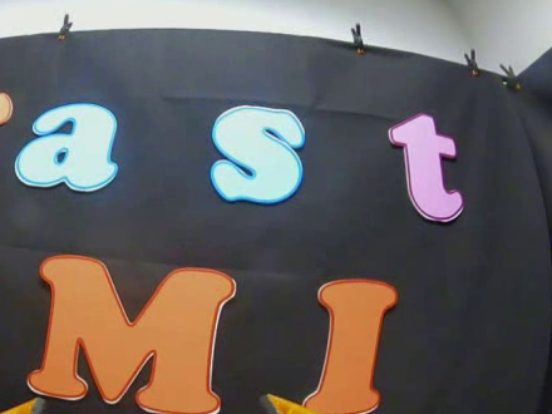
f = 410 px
**Is point (157, 282) or point (430, 242) the nearer one? Reply in plain English.**
The closer one is point (157, 282).

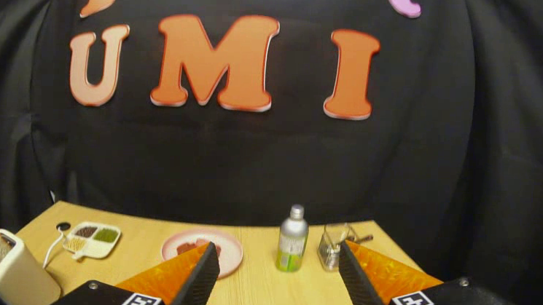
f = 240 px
**Is the pink plate located at (231, 246) or the green label located at (289, 262) the nearer one? Reply in plain English.**
The closer one is the green label.

